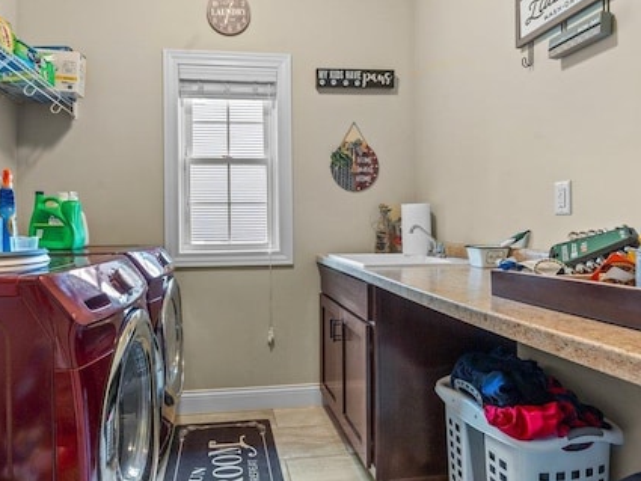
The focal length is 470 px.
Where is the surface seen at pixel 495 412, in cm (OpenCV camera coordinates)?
(51, 51, 148)

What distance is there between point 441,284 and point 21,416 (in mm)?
1178

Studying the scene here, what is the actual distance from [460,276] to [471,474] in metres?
0.66

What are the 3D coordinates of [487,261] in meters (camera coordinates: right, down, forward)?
(0.65, 0.08, 1.92)

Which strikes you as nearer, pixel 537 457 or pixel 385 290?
pixel 537 457

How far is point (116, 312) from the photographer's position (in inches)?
43.8

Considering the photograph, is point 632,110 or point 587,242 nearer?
point 587,242

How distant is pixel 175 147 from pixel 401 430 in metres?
1.87

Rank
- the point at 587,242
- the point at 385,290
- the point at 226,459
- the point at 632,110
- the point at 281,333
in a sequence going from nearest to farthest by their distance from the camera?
the point at 587,242
the point at 632,110
the point at 385,290
the point at 226,459
the point at 281,333

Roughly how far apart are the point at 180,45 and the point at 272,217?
1128mm

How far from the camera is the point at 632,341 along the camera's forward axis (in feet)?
2.63

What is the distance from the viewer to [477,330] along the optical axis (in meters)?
1.99

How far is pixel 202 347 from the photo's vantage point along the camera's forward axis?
2716mm

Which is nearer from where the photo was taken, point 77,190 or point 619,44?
point 619,44

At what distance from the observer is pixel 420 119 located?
2.91 metres

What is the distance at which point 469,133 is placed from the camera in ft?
7.79

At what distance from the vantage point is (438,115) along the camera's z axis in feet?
8.81

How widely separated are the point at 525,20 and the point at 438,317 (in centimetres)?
122

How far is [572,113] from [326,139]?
1424mm

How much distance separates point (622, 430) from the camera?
1557 mm

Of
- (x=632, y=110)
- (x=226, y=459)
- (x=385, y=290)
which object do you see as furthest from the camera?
(x=226, y=459)

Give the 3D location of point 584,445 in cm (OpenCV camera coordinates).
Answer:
(78, 61, 150)

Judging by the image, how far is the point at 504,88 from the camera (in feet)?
6.84
